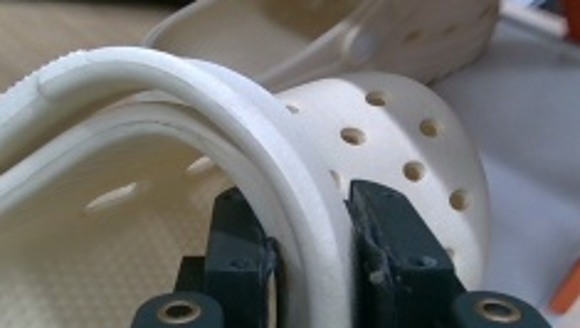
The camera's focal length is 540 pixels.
Q1. From the viewpoint of this shot, is the spot at pixel (127, 57) under 4.6 centimeters away? Reply YES or NO.
A1. NO.

Q2. How far from the camera would you say the clog at (112, 151) is, in centimetres? Number only.
A2. 12.5

Q3. Which is more close to camera, the spot at pixel (8, 311) or the spot at pixel (166, 11)?
A3. spot at pixel (8, 311)

Q4. Give me the depth of the spot at pixel (102, 225). Report lengths in centimetres. Number only.
A4. 17.1

Q5. From where this photo was taken, how far away is the spot at pixel (568, 92), in centimetres? Number only.
A5. 34.2

Q6. Say which is more distant from the camera: the spot at pixel (77, 131) or the spot at pixel (497, 72).
A6. spot at pixel (497, 72)

